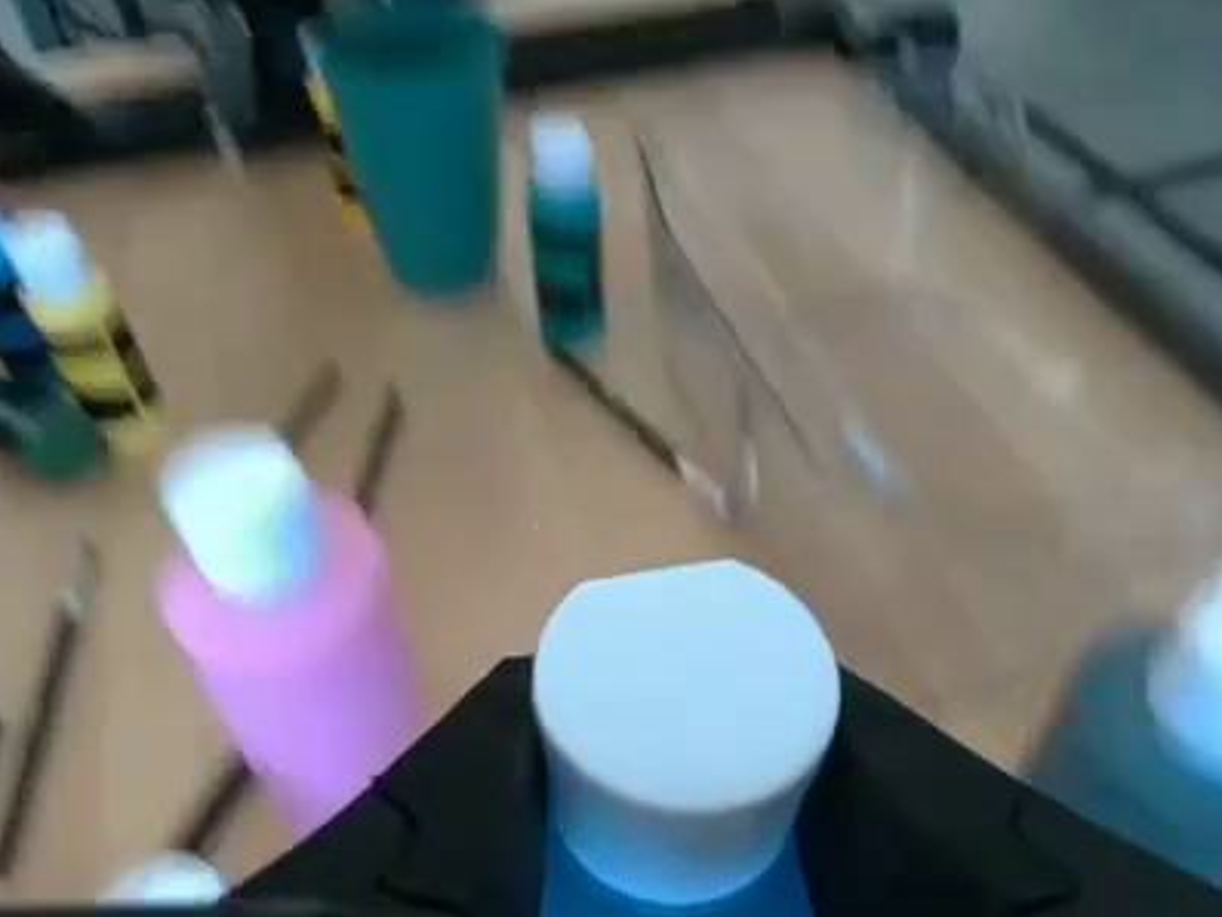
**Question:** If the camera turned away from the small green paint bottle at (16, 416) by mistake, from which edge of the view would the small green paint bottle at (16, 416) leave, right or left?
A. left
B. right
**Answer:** A. left

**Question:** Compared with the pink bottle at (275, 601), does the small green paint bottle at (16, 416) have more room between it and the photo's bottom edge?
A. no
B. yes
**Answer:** B. yes

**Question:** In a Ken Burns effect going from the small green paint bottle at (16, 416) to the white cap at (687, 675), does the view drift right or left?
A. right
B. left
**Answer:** A. right

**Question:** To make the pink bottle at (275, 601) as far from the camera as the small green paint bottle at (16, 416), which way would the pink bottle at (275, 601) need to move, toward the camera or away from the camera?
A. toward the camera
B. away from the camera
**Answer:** B. away from the camera

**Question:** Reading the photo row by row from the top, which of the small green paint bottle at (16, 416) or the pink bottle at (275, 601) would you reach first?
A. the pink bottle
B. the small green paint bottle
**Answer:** B. the small green paint bottle

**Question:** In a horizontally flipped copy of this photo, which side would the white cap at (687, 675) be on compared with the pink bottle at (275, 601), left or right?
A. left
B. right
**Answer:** A. left

